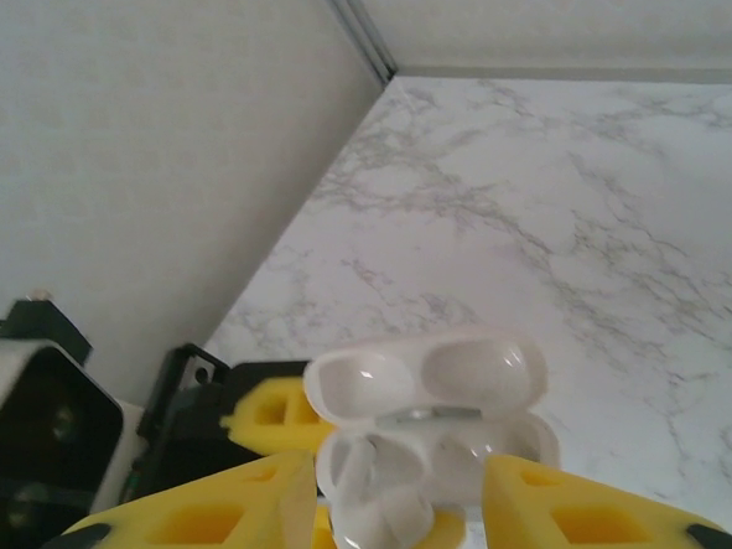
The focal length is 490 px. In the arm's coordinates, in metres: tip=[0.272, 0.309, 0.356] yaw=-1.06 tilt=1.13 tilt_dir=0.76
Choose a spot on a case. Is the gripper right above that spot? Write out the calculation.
Case: pixel (426, 413)
Going straight down, the gripper lands at: (465, 507)
Offset right in the picture ≈ -0.004 m
Offset up in the picture ≈ 0.020 m
Picture right, in the arm's axes = (cos(yaw), sin(yaw)) = (cos(-1.06), sin(-1.06)) = (0.489, -0.872)
Picture up, in the arm's axes = (-sin(yaw), cos(yaw)) = (0.872, 0.489)
Move = offset right × picture right + offset up × picture up = -0.004 × (0.489, -0.872) + 0.020 × (0.872, 0.489) = (0.015, 0.013) m
New position = tip + move = (0.272, 0.309) + (0.015, 0.013) = (0.287, 0.322) m
Distance to move = √(0.015² + 0.013²) = 0.01985 m
Lined up (within 0.02 m)? 0.01985 < 0.02, so yes
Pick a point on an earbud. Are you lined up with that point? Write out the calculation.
Earbud: pixel (384, 518)
Going straight down, the gripper lands at: (465, 507)
Offset right in the picture ≈ -0.016 m
Offset up in the picture ≈ -0.002 m
Picture right, in the arm's axes = (cos(yaw), sin(yaw)) = (cos(-1.06), sin(-1.06)) = (0.489, -0.872)
Picture up, in the arm's axes = (-sin(yaw), cos(yaw)) = (0.872, 0.489)
Move = offset right × picture right + offset up × picture up = -0.016 × (0.489, -0.872) + (-0.002) × (0.872, 0.489) = (-0.010, 0.013) m
New position = tip + move = (0.272, 0.309) + (-0.010, 0.013) = (0.262, 0.322) m
Distance to move = √((-0.010)² + 0.013²) = 0.016 m
Lined up (within 0.02 m)? 0.016 < 0.02, so yes
